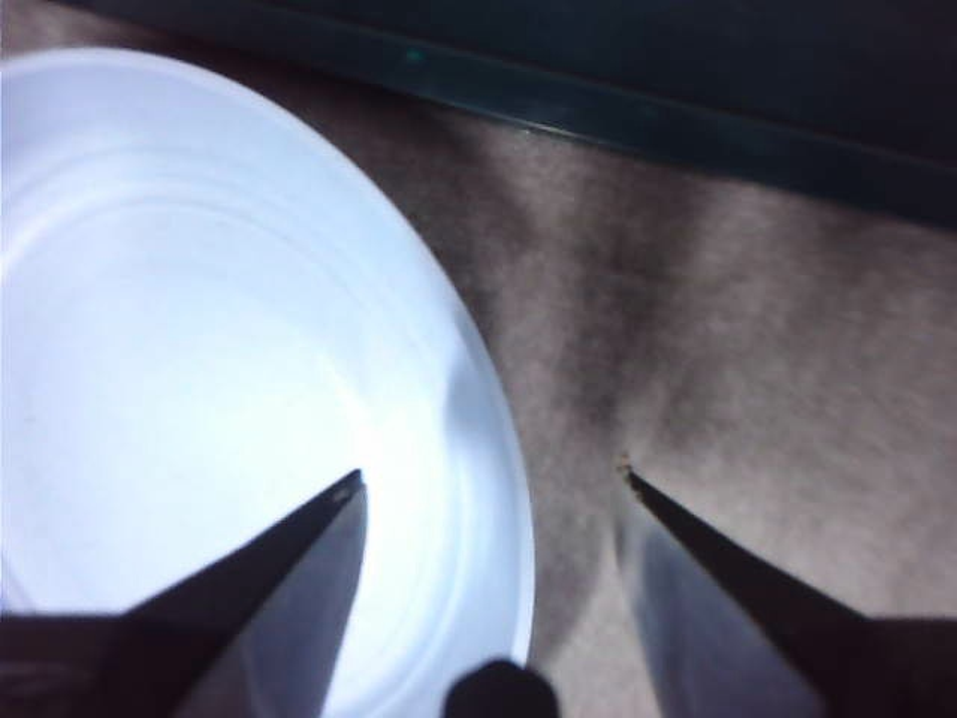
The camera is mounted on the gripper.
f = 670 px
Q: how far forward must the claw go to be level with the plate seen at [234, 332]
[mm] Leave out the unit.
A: 53
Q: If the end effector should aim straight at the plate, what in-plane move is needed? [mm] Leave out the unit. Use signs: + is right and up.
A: -64, +17
